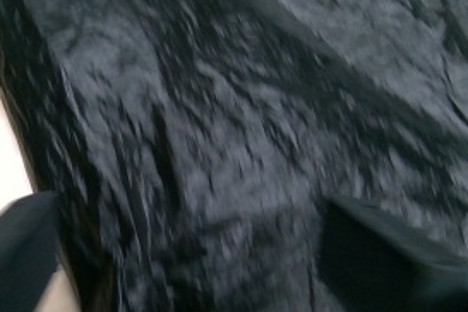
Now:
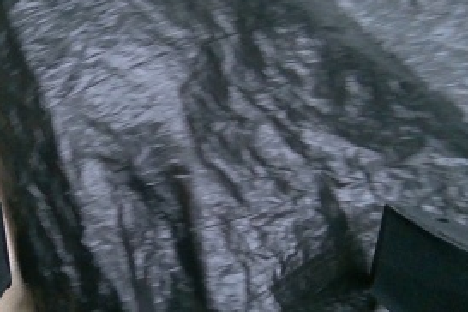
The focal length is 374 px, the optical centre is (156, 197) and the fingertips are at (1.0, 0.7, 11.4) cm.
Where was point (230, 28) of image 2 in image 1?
[192, 14]
